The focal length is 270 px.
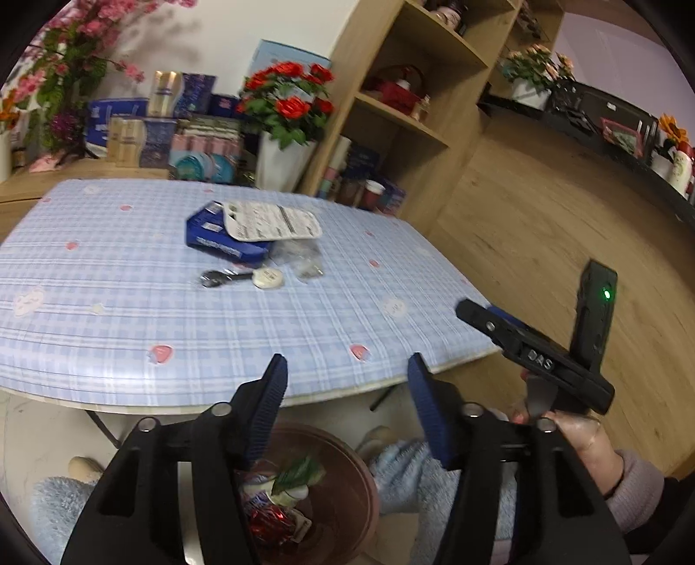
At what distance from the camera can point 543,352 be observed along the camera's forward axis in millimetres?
150

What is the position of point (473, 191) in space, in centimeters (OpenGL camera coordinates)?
(47.9, 36.5, -87.1)

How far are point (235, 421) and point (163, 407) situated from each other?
228mm

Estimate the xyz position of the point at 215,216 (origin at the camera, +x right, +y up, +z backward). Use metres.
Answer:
(-0.228, 0.127, -0.419)

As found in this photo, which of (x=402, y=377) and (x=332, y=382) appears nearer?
(x=332, y=382)

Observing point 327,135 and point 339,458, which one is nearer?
point 339,458

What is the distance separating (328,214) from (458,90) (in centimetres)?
72.6

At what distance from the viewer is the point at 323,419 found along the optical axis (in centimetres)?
77.7

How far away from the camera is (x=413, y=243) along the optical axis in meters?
0.821

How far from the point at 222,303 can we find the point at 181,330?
7.5cm

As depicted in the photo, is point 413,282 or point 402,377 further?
point 413,282

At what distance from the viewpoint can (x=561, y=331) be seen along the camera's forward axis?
0.588 metres

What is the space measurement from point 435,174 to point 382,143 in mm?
338

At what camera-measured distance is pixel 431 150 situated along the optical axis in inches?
34.96

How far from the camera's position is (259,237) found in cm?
40.2

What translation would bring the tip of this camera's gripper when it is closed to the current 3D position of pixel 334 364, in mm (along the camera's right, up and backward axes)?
(-14, -62, -202)

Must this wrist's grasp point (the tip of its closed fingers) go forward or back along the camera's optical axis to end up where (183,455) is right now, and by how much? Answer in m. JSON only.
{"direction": "back", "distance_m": 0.072}

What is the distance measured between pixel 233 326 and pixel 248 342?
3.1 cm

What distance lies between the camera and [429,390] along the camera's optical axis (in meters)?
0.086

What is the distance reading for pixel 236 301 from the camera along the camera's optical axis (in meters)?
0.345

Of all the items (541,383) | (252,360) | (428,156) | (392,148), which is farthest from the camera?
(392,148)

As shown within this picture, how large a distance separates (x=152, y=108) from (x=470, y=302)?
0.977 metres

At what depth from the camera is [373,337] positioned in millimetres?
399

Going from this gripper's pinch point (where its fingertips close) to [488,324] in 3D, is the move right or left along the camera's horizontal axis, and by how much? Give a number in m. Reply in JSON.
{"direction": "right", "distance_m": 0.113}

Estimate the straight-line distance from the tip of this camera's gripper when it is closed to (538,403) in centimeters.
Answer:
18.8

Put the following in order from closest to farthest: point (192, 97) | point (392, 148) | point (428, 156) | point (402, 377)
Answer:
point (402, 377) → point (192, 97) → point (428, 156) → point (392, 148)

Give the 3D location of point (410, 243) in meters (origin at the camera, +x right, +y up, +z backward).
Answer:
(0.203, 0.142, -0.809)
